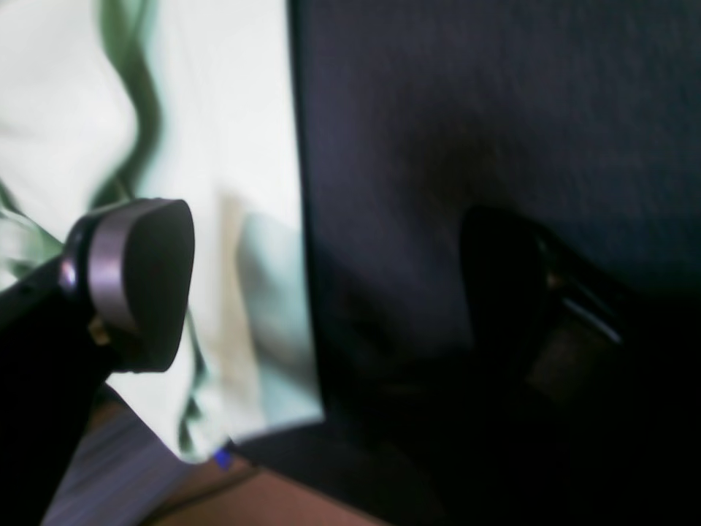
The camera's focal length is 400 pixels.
1. What's the distance to the point at <309, 418> from the camera position (cm)? Answer in a sentence.
The point at <309, 418> has a depth from the camera of 15.9 centimeters.
2. Distance between the point at <396, 133> and the point at <247, 260> please
Answer in cm. Answer in a sentence.
distance from the point at <396, 133> to the point at <247, 260> is roughly 7.2 centimeters
3. Tell me the distance from the camera to the point at <464, 96>. Answer in cm. Answer in a sentence.
The point at <464, 96> is at a depth of 10.1 centimeters.
4. Estimate the real-world distance between the point at <105, 285> and the point at <577, 303>. Answer in cm. Answer in a sentence.
As the crow flies, the point at <105, 285> to the point at <577, 303> is 7.5 centimeters.
5. how far away is the point at <217, 225> from the point at <309, 418>
Answer in cm. Answer in a sentence.
The 3D distance between the point at <309, 418> and the point at <217, 225> comes to 8.4 centimeters.
